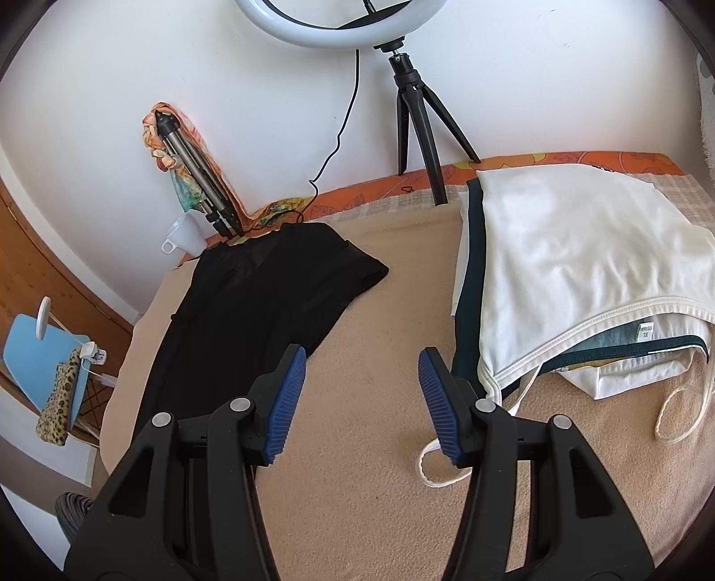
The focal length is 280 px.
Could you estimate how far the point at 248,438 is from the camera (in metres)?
0.07

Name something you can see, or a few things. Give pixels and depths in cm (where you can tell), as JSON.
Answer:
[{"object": "blue chair", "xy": [39, 356]}, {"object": "small tripod", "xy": [416, 119], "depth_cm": 28.5}, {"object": "white cup", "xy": [186, 235], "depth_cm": 55.9}]

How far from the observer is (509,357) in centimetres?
14.5

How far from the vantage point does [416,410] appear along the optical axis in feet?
0.63

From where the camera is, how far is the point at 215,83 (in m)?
0.32

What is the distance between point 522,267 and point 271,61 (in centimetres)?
42.2

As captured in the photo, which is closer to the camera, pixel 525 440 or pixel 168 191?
pixel 525 440

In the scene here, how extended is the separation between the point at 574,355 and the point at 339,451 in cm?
18.5

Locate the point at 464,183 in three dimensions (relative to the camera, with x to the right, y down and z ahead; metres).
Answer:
(0.147, -0.142, 0.352)

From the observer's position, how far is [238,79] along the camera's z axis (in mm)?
319

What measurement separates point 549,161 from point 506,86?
0.433 feet

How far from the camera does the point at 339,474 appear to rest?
0.588 ft

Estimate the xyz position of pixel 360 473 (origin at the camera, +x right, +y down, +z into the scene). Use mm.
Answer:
(0, 143, 175)

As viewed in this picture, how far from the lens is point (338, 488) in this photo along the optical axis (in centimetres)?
17.2

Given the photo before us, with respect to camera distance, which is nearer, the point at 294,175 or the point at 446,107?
the point at 446,107

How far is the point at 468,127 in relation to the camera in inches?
13.39

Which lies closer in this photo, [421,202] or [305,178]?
[421,202]

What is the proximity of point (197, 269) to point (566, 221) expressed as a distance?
0.59 metres
